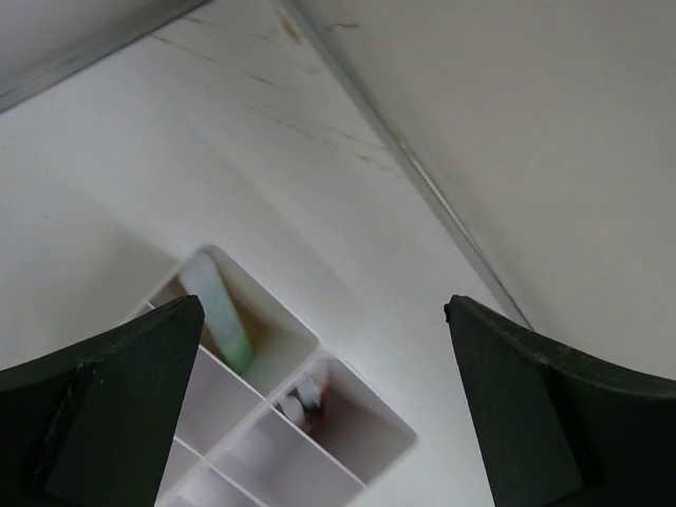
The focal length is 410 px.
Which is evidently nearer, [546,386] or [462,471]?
[546,386]

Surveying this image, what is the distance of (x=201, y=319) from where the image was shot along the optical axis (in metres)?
0.151

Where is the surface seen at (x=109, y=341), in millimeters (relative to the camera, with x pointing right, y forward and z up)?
(-56, 100, -20)

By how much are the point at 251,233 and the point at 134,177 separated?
0.106 m

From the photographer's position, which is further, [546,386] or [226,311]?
[226,311]

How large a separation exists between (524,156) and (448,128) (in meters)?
0.082

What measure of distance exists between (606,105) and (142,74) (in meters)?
0.367

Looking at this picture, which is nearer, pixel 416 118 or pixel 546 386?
pixel 546 386

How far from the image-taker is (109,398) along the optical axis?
0.298 feet

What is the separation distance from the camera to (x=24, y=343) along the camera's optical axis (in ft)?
0.967

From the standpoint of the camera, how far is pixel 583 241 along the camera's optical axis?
1.293 ft

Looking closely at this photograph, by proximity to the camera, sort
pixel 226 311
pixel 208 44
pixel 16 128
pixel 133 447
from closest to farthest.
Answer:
pixel 133 447, pixel 226 311, pixel 16 128, pixel 208 44

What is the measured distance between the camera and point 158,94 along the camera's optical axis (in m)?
0.350

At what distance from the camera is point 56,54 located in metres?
0.329

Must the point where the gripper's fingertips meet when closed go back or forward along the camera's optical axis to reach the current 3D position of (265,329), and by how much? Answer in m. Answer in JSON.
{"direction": "forward", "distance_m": 0.155}

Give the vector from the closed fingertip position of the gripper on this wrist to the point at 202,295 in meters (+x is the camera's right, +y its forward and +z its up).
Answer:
(-0.080, 0.105, -0.006)

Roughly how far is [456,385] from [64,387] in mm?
444

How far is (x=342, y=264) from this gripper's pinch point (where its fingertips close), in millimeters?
265

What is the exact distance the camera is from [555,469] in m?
0.078

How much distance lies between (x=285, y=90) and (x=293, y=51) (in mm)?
43

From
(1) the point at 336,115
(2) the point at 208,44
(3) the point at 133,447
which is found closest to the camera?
(3) the point at 133,447

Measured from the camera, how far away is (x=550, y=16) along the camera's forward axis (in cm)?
28.3

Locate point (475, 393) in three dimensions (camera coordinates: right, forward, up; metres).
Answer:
(0.040, 0.122, -0.040)

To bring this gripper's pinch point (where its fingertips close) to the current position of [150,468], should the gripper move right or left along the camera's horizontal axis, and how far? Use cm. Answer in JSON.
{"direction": "left", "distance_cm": 4.6}

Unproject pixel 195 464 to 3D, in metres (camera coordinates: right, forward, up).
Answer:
(-0.091, 0.257, -0.128)

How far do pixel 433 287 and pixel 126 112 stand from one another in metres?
0.342

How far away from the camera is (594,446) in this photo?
0.065 metres
